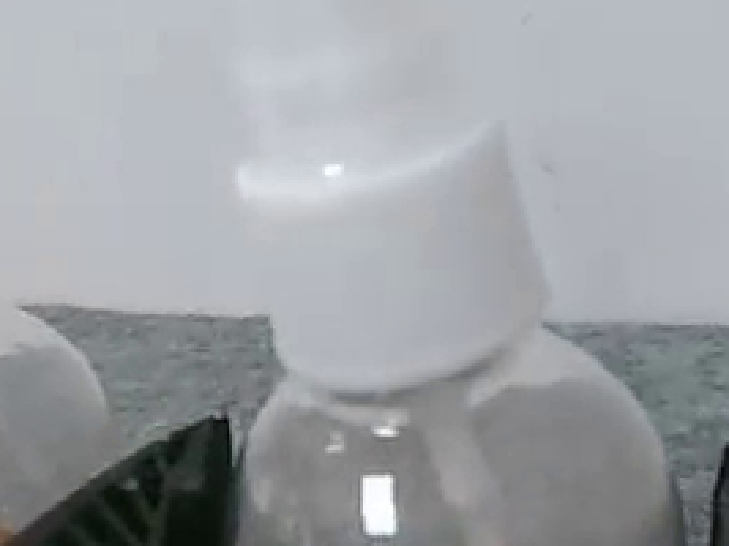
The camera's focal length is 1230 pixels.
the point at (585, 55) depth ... 26 centimeters.
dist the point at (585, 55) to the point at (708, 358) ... 7 centimeters.
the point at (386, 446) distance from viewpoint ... 12 centimeters.
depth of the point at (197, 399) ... 31 centimeters.
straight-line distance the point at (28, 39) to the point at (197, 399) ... 10 centimeters.
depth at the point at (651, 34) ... 26 centimeters.
